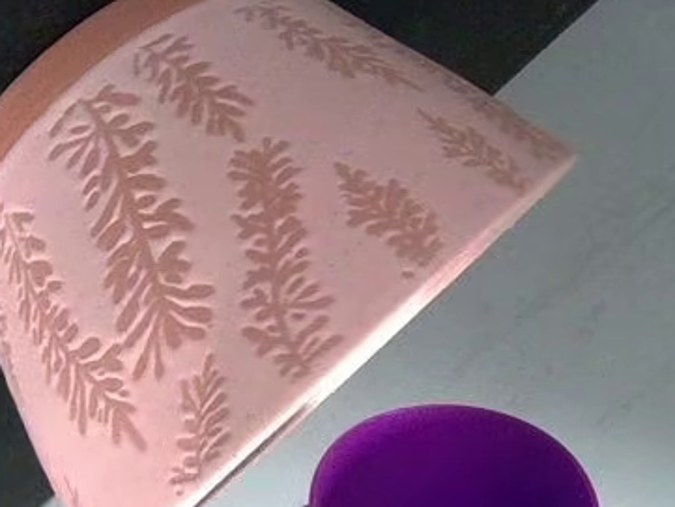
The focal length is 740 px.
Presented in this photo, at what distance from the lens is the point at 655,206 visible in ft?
2.44

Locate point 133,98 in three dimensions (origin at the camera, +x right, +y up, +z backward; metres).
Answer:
(-0.034, 0.026, -0.126)

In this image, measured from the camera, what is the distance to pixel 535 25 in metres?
0.40

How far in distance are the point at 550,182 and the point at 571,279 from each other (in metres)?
0.66

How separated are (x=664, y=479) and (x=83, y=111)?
0.75 m

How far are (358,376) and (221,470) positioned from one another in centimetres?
66.7

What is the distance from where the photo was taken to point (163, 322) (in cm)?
11.4

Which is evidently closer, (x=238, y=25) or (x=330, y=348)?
(x=330, y=348)

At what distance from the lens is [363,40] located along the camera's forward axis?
0.14 meters

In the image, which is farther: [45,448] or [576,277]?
[576,277]

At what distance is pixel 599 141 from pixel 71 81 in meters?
0.71

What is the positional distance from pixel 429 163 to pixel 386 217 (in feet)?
0.04

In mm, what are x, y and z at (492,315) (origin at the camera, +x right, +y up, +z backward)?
(161, -64, -755)

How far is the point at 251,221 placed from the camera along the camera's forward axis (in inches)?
4.50

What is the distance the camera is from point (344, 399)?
2.516ft

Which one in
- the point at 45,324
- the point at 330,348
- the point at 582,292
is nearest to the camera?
the point at 330,348

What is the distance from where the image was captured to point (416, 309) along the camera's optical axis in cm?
10.8

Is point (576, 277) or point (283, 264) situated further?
point (576, 277)

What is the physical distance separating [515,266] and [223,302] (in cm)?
67.5

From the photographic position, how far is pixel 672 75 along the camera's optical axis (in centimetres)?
75.1

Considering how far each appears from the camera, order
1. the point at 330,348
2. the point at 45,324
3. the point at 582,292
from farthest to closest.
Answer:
the point at 582,292
the point at 45,324
the point at 330,348

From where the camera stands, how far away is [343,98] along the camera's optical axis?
126mm

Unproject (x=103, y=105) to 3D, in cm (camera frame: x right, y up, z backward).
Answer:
(-3.9, 2.5, -12.7)
